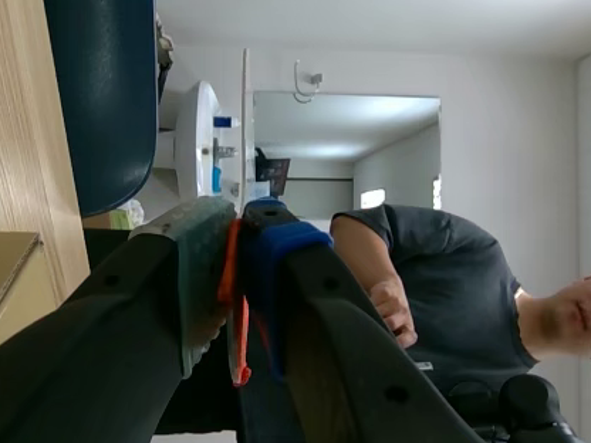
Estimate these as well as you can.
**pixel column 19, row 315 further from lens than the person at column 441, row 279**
no

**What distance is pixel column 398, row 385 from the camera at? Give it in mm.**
Its depth is about 69 millimeters.

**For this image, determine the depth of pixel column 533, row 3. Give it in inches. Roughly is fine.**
Approximately 85 inches.

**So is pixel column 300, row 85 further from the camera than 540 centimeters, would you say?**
no

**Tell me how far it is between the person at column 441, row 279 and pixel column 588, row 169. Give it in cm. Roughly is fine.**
Roughly 199 centimeters in a straight line.

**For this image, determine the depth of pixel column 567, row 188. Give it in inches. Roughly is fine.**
It's about 109 inches away.

